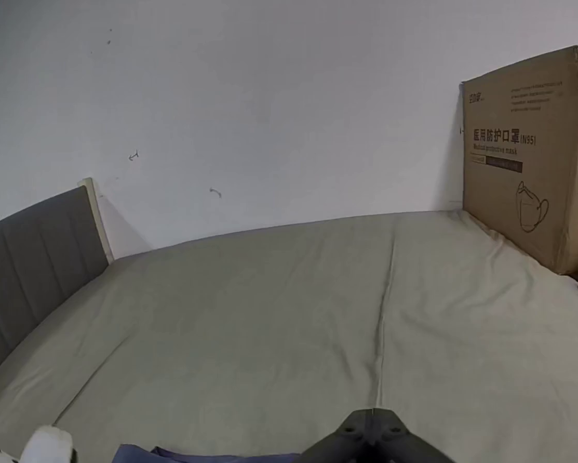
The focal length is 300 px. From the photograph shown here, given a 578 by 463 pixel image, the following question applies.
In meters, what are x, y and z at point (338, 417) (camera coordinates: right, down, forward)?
(0.044, 0.194, 0.266)

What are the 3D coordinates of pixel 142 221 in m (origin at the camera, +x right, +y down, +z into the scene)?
(-0.623, -0.066, 1.187)

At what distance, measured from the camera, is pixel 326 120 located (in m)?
0.990

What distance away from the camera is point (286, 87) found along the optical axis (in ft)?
3.202

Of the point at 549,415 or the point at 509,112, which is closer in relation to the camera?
the point at 549,415

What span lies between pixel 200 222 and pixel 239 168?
0.259 meters

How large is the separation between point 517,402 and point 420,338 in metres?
0.164

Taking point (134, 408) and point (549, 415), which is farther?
point (134, 408)

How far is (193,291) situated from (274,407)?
42.7 cm

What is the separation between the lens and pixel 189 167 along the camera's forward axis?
110.2cm

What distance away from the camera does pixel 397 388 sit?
28.4cm

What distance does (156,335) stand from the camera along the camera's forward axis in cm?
51.4

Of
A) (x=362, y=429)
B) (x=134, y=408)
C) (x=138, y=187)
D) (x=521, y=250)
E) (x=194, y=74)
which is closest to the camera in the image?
(x=362, y=429)

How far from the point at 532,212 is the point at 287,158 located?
2.599 feet

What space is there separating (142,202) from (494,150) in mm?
1282

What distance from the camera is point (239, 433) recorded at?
0.899 feet

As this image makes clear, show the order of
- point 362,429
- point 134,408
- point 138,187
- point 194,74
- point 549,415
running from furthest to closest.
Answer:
1. point 138,187
2. point 194,74
3. point 134,408
4. point 549,415
5. point 362,429

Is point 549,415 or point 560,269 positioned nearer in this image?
point 549,415

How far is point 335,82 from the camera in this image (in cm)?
94.7

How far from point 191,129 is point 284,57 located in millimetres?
408

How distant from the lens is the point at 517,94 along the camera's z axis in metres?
0.549

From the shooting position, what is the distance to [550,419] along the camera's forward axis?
17.1cm

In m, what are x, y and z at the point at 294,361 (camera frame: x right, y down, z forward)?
(0.002, 0.173, 0.372)
